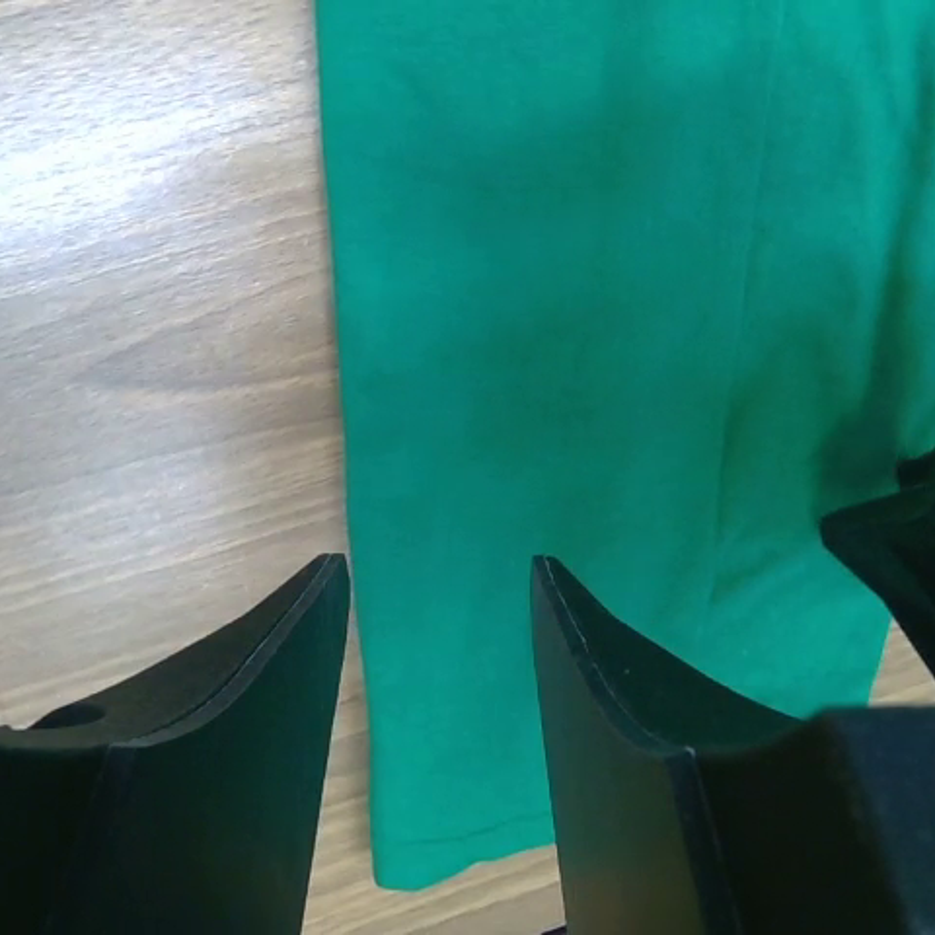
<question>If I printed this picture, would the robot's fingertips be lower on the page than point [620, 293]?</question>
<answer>yes</answer>
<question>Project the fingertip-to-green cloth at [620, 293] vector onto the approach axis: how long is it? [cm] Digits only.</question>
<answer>9.1</answer>
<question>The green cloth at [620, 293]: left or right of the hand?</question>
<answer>right</answer>
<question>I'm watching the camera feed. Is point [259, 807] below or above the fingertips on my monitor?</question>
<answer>below</answer>
